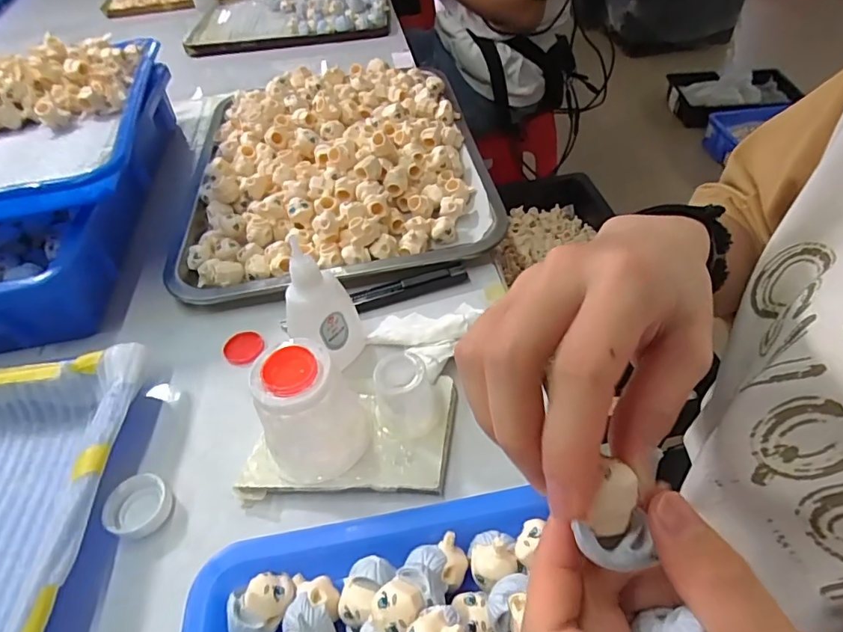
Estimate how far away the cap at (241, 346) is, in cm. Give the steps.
Endpoints: (222, 348), (264, 348)
True span ≈ 2.8 cm
Span in pixels = 264 - 222 = 42 px
Focal length ≈ 500 px
Depth = focal length · true span / span in pixels = 500 · 2.8 / 42 = 33.3 cm
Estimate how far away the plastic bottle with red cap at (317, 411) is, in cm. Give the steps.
Endpoints: (275, 347), (340, 476)
True span ≈ 7.5 cm
Span in pixels = √((340 - 275)² + (476 - 347)²) = 144 px
Depth = focal length · true span / span in pixels = 500 · 7.5 / 144 = 26.0 cm
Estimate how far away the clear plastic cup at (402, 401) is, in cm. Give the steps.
Endpoints: (405, 350), (405, 440)
True span ≈ 4.9 cm
Span in pixels = 440 - 350 = 90 px
Depth = focal length · true span / span in pixels = 500 · 4.9 / 90 = 27.2 cm
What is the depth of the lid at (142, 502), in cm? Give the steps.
Endpoints: (103, 506), (174, 506)
True span ≈ 3.7 cm
Span in pixels = 174 - 103 = 71 px
Depth = focal length · true span / span in pixels = 500 · 3.7 / 71 = 26.1 cm
